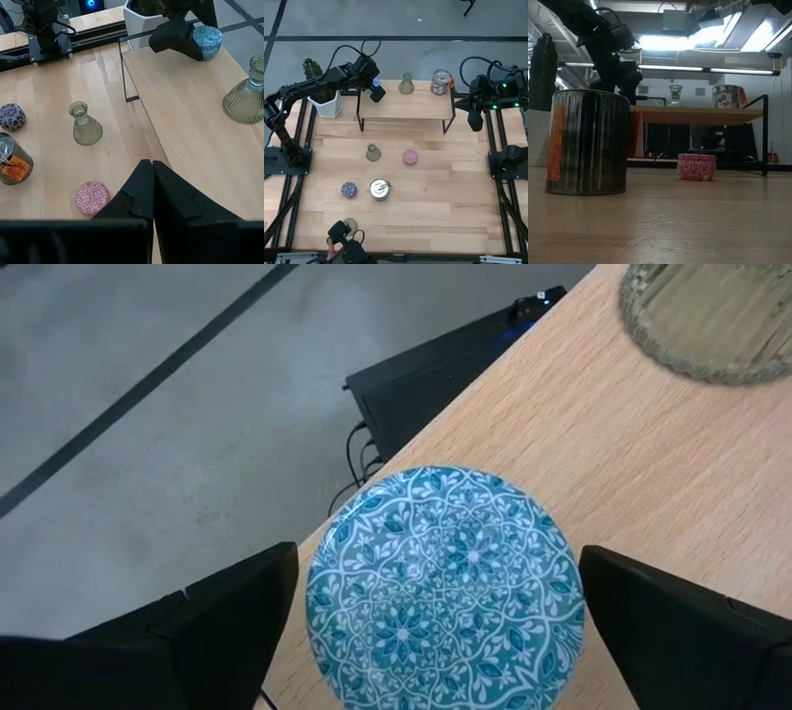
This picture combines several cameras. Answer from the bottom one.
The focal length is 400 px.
I want to know how far the blue patterned holder near (447,589) is from the camera. Use a full sentence.
From the lens, the blue patterned holder near (447,589) is about 8.3cm away.
